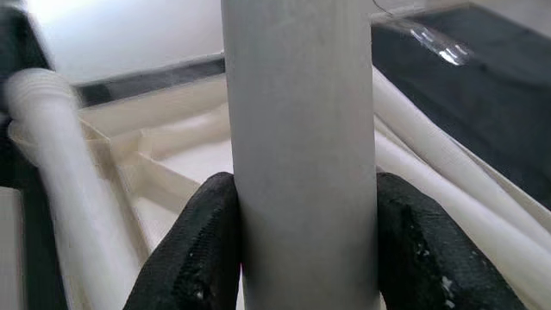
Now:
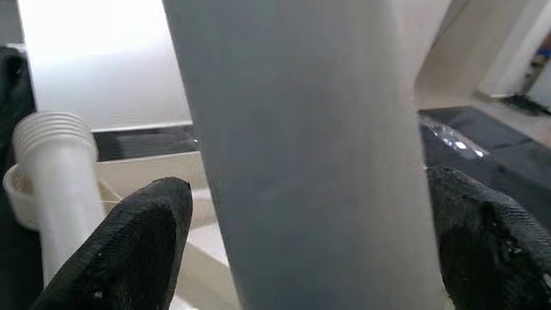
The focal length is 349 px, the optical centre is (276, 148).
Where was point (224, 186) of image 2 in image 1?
moved
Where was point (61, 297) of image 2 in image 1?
on the gripper
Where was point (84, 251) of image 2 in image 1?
on the gripper
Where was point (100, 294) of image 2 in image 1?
on the gripper
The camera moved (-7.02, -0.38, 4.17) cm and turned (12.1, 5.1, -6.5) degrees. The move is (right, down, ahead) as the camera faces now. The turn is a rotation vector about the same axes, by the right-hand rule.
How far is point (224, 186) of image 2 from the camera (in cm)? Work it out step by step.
Match in image 1: it moved, so can't triangulate
Depth ~ 6.8 cm
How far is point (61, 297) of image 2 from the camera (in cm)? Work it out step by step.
Match in image 1: it moves with the camera, so can't triangulate
Depth ~ 5.6 cm
